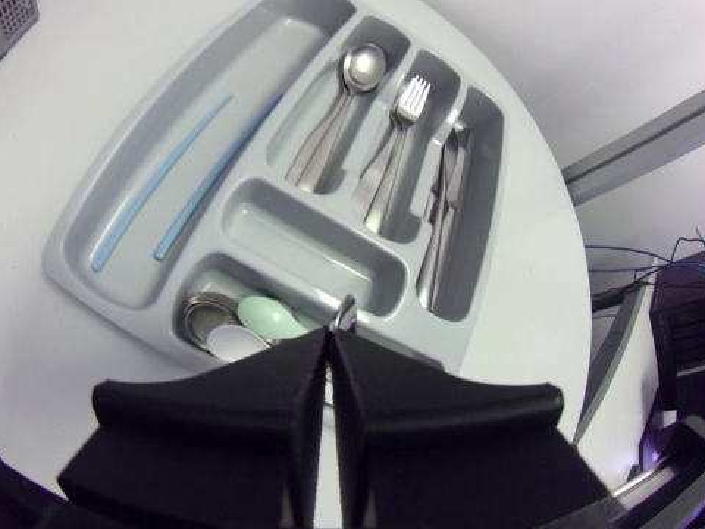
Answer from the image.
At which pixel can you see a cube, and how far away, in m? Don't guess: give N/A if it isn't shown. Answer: N/A
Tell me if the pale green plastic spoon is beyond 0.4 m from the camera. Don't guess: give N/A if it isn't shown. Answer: No.
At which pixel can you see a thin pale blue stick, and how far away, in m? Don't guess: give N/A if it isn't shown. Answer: (153, 182), 0.20 m
